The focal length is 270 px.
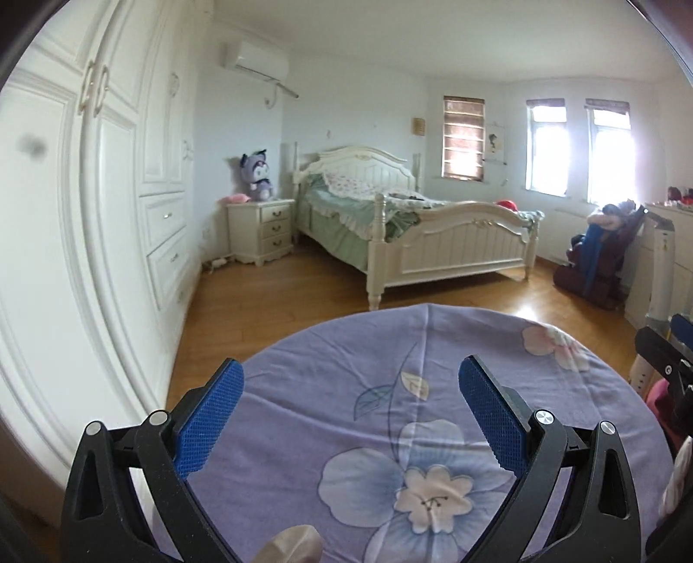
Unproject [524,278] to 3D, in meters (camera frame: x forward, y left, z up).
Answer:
(2.250, -1.751, 0.099)

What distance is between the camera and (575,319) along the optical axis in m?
1.466

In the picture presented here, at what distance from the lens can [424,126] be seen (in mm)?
3402

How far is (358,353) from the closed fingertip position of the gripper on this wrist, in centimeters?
18.4

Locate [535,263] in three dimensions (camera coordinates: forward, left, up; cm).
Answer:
(275.8, -236.0, 31.0)

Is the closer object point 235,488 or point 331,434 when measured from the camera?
point 235,488

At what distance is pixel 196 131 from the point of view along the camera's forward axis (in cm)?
179.7

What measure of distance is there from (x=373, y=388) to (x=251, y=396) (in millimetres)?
127

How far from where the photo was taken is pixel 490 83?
2698mm

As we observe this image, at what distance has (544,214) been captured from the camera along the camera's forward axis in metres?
2.678

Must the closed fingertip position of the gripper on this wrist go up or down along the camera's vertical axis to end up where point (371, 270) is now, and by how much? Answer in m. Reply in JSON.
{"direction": "up", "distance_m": 0.141}

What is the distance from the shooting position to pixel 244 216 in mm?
2307

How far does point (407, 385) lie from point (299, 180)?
3.164m

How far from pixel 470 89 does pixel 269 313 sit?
4138 mm

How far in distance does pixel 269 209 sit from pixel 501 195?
309.6cm

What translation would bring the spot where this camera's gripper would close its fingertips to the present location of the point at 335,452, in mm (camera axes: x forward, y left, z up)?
(67, 10, -105)

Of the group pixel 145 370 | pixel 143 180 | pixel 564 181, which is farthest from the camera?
pixel 564 181

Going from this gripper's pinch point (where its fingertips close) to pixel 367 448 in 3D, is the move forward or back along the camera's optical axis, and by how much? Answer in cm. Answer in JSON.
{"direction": "forward", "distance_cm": 7.2}

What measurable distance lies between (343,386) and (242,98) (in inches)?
116.63

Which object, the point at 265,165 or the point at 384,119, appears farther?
the point at 384,119

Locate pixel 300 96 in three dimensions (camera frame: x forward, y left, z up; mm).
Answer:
(2663, 593, 2379)

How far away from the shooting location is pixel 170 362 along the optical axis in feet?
3.189

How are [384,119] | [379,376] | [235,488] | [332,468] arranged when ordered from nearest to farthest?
[235,488] → [332,468] → [379,376] → [384,119]

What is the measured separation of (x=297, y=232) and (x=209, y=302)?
1582mm

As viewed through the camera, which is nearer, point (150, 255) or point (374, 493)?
point (374, 493)

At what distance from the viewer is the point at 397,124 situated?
325.8 centimetres

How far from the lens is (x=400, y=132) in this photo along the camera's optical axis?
3.327 metres
